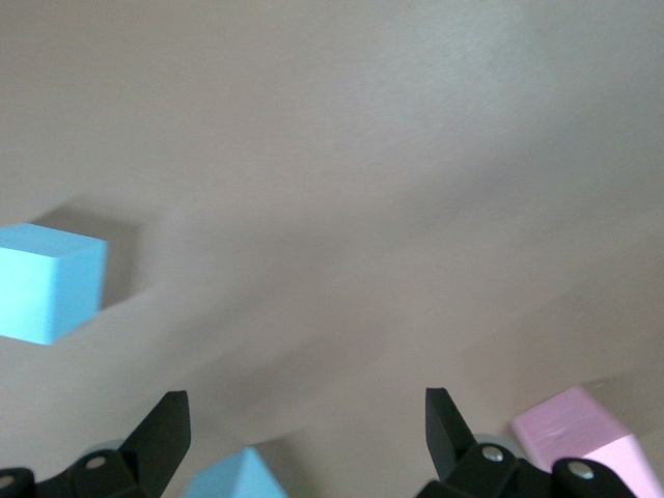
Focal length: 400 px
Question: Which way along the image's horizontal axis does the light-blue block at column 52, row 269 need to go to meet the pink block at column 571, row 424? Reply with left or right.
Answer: Right

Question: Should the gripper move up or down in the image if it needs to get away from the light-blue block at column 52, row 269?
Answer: Down

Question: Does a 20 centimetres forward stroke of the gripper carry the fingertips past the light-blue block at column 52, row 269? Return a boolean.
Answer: True

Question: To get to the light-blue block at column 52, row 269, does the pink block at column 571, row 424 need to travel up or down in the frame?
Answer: Up

